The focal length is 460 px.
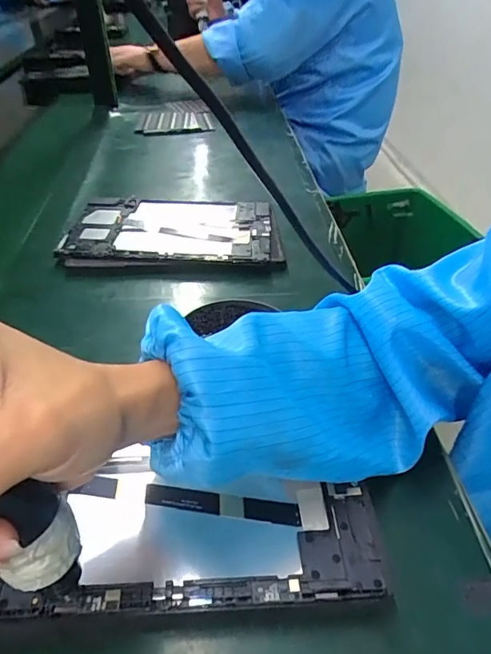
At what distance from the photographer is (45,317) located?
0.444 m

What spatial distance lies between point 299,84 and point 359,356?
2.989ft

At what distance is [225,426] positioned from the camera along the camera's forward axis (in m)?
0.205

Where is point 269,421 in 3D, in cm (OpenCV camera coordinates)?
(1.2, 4.6, 22.2)

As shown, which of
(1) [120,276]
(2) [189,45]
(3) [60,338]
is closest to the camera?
(3) [60,338]

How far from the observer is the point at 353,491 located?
289mm

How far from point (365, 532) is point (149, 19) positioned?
0.272m

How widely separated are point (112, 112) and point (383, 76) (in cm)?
62.5

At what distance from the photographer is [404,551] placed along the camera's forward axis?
0.295 meters

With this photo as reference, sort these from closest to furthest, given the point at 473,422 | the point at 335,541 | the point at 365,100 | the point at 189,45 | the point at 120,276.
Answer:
the point at 335,541 → the point at 473,422 → the point at 120,276 → the point at 189,45 → the point at 365,100

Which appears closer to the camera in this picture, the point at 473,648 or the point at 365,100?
the point at 473,648

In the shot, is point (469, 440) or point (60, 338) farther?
point (60, 338)

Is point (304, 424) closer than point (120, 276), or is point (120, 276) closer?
point (304, 424)

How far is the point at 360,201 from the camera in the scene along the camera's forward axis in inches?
37.19

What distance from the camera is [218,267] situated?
510 mm

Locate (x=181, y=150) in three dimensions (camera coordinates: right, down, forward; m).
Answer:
(-0.108, -0.296, 0.771)

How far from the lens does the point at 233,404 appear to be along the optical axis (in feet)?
0.684

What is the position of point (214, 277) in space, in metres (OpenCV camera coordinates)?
(-0.034, -0.054, 0.506)

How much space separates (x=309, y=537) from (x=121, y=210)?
0.461 m

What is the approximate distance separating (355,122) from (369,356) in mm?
962

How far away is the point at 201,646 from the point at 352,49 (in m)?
1.096

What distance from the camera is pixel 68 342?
41.1 centimetres

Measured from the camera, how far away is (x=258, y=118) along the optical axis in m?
0.924
